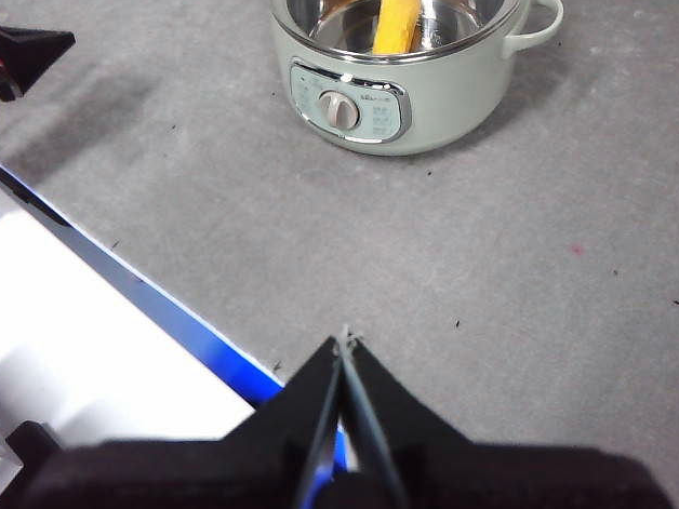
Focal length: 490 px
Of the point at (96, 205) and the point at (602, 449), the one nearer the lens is the point at (602, 449).
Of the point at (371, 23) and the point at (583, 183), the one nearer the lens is the point at (583, 183).
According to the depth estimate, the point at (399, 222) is 478 millimetres from the camera.
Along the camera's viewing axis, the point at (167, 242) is 491 millimetres out.
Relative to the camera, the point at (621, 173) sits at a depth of 477 millimetres.
